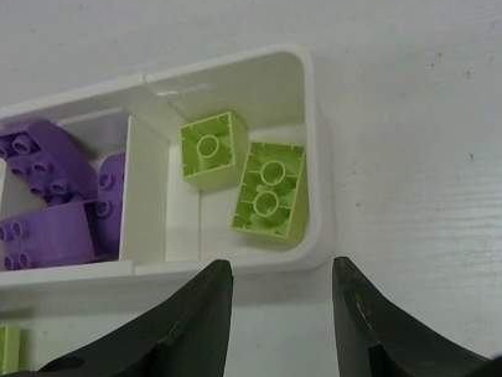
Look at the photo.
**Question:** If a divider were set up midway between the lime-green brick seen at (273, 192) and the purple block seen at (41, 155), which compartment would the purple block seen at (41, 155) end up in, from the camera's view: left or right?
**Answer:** left

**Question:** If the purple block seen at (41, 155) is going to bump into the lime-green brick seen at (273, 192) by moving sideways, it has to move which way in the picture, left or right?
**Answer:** right

